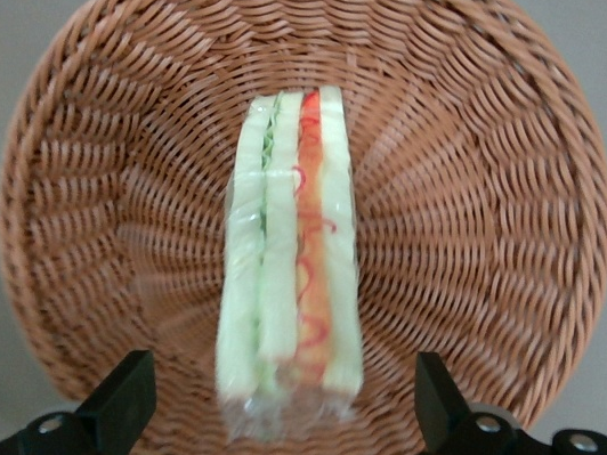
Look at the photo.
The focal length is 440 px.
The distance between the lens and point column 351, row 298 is 0.159 meters.
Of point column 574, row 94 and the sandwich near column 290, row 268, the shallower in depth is the sandwich near column 290, row 268.
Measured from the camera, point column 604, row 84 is 0.228 meters away.
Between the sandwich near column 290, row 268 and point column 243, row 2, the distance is 0.133 meters.
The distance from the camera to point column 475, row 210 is 0.237 meters.
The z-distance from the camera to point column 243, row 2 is 0.206 meters.
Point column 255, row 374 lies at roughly 0.142 meters from the camera.
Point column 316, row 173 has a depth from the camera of 0.177 meters.
